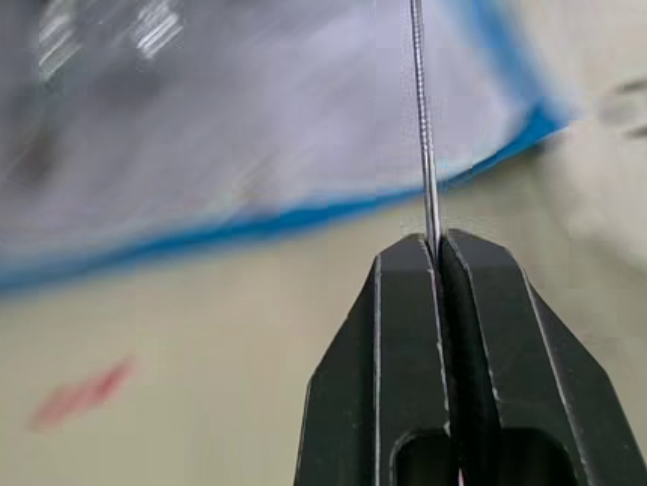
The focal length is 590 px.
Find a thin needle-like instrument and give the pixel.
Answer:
(419, 83)

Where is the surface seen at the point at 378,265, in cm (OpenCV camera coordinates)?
(0.7, 0.3, 7.9)

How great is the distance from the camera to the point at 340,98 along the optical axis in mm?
190

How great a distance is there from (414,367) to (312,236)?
0.361 feet

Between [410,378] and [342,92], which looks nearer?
[410,378]

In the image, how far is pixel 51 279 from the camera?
16.2cm

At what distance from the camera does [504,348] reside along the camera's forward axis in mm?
63

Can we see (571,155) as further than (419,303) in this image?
Yes

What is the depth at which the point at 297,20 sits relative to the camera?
20.3 cm

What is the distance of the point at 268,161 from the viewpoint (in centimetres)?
17.9

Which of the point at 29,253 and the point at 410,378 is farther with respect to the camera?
the point at 29,253

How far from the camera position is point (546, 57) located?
0.668 ft

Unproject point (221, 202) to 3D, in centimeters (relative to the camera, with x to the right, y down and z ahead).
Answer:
(-2.9, -1.2, 17.3)

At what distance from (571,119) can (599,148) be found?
14 millimetres

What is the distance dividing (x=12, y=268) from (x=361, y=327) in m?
0.124

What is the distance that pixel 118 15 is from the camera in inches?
7.76

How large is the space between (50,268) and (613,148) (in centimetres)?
17.7

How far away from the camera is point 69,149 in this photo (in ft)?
0.573
